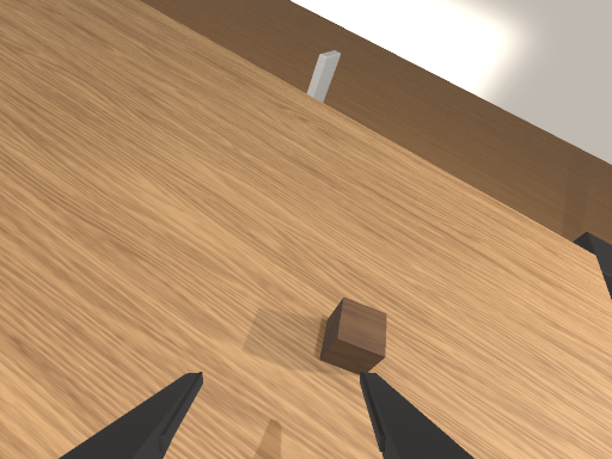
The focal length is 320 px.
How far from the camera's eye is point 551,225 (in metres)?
2.06

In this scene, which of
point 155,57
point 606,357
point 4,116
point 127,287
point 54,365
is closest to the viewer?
point 54,365

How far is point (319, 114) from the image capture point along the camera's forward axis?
1.734 ft

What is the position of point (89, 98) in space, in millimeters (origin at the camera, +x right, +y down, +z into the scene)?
(-244, -147, 362)

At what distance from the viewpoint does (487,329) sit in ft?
1.01

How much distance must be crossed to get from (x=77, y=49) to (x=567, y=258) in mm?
731

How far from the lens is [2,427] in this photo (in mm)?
158

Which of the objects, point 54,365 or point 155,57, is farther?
point 155,57

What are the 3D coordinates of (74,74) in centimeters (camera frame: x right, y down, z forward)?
(-27.7, -18.6, 38.5)

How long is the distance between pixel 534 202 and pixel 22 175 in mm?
2677

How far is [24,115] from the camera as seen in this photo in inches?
12.26

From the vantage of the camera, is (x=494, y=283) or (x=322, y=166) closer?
(x=494, y=283)

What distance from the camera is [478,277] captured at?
0.36m

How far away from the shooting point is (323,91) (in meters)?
1.60

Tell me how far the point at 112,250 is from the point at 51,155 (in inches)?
4.87

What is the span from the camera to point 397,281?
12.43 inches

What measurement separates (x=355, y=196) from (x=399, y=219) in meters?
0.06

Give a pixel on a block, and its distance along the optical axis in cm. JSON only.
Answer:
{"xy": [354, 337], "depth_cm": 21.5}
